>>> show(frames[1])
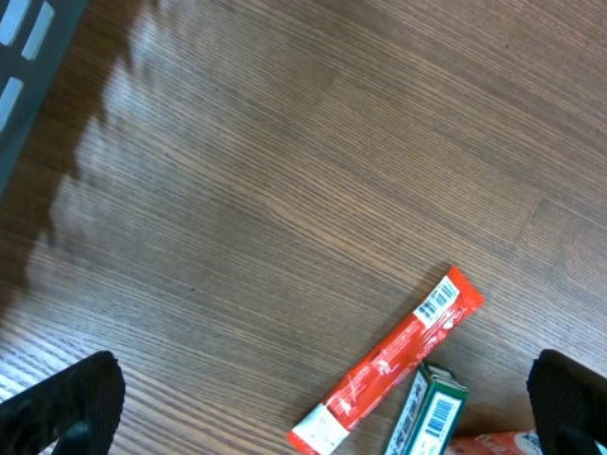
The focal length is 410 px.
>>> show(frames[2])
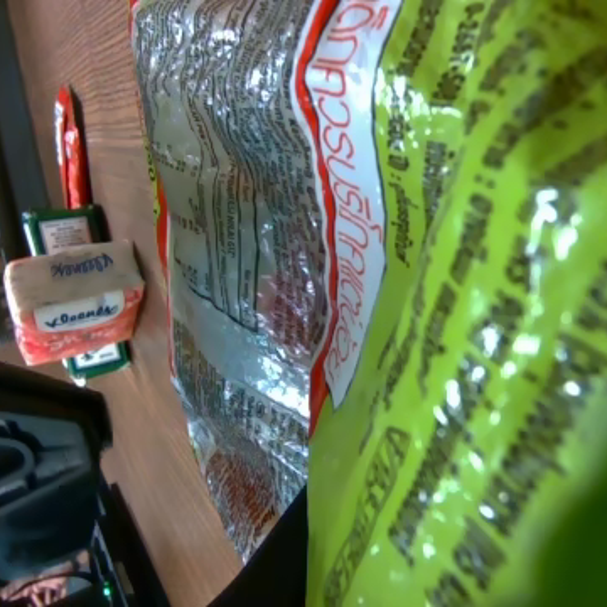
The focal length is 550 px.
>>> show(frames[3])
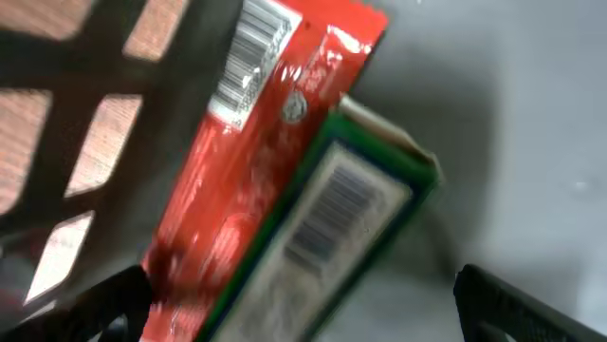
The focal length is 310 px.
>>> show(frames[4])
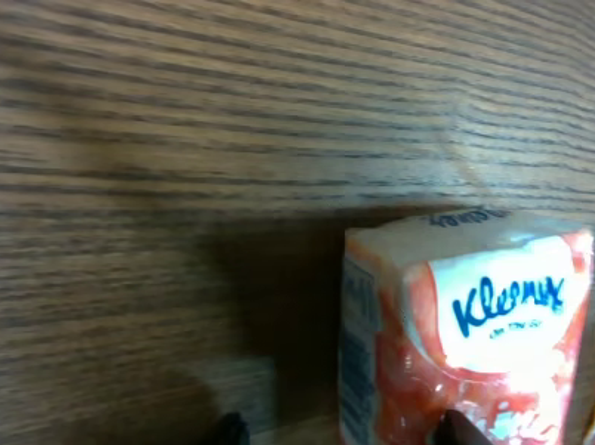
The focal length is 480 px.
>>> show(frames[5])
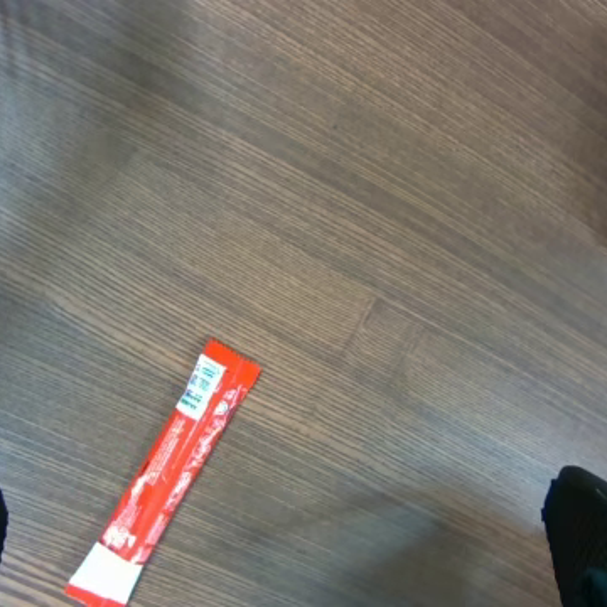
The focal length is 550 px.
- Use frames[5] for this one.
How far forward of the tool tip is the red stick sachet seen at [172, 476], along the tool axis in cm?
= 16.2
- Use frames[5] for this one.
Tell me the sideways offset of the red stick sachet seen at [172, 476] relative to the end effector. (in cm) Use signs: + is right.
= -5.8
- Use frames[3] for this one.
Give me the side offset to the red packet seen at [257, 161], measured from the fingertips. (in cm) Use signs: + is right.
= -1.3
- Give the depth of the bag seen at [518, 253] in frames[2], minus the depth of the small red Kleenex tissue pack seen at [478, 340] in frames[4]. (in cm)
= -4.0
